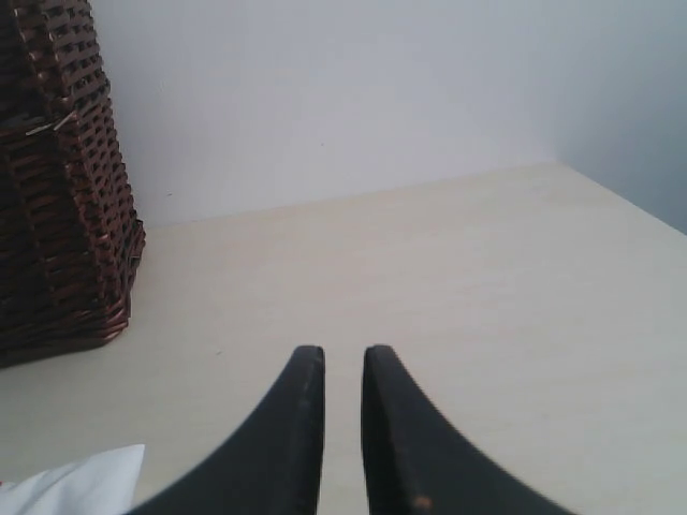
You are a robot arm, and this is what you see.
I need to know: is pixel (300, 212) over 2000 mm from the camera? No
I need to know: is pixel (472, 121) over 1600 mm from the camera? No
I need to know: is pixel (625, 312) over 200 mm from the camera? Yes
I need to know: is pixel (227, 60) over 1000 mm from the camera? No
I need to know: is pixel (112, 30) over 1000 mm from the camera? No
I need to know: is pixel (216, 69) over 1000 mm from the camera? No
